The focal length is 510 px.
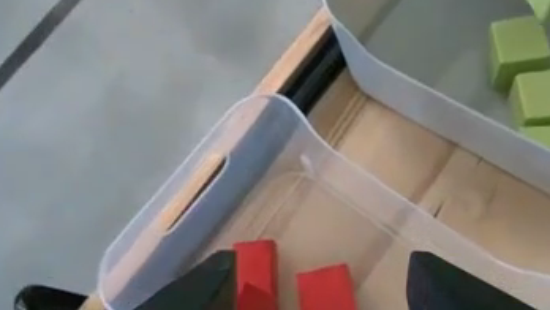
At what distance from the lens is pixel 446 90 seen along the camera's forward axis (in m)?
0.34

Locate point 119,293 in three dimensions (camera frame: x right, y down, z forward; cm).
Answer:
(-8.4, 7.5, 27.3)

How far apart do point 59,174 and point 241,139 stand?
133.1 cm

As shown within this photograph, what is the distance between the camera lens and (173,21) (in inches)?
63.38

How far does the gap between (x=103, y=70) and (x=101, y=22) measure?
0.620ft

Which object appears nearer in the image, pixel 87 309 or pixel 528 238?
pixel 528 238

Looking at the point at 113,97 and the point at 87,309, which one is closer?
the point at 87,309

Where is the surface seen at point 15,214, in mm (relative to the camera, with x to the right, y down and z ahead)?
(-741, 170, 1459)

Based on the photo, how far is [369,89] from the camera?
34.1cm

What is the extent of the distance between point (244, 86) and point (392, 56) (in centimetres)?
110.9

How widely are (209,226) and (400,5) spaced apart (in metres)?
0.21

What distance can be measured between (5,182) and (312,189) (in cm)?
143.7

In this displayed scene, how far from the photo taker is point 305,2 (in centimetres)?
151.9

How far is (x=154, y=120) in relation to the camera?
4.832 ft

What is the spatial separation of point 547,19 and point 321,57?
0.15 m

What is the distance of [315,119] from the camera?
0.35 meters

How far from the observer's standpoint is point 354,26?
341mm

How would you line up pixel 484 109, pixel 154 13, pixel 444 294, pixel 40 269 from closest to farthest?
pixel 444 294 → pixel 484 109 → pixel 40 269 → pixel 154 13

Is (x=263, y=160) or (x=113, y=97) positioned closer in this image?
(x=263, y=160)

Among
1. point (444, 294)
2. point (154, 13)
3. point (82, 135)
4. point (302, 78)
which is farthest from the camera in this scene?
point (154, 13)

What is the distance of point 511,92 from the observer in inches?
12.32

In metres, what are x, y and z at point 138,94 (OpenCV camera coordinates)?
(-0.401, -0.177, 1.527)

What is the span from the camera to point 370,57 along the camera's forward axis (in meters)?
0.30
